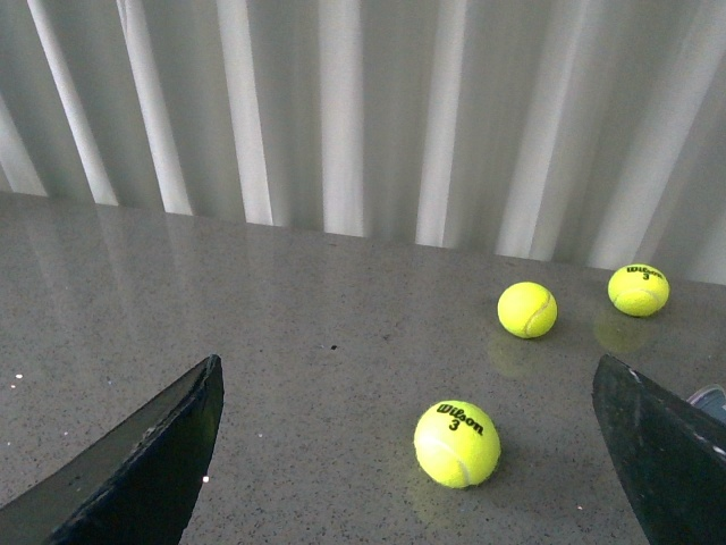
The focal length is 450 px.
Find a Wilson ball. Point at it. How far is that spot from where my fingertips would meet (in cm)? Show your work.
Where the fingertips would meet: pixel (402, 374), depth ~ 10.2 cm
Wilson ball: pixel (457, 443), depth ~ 35.1 cm
Ahead = object depth - fingertip depth = 35.1 - 10.2 = 24.9 cm
Right of the fingertips ~ 6.5 cm
Down from the fingertips ~ 10.6 cm
Straight-line distance = sqrt(ahead**2 + right**2 + down**2) = sqrt(24.9**2 + 6.5**2 + 10.6**2) = 27.8 cm
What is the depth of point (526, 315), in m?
0.522
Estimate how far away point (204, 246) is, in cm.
72.0
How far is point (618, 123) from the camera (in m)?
0.597
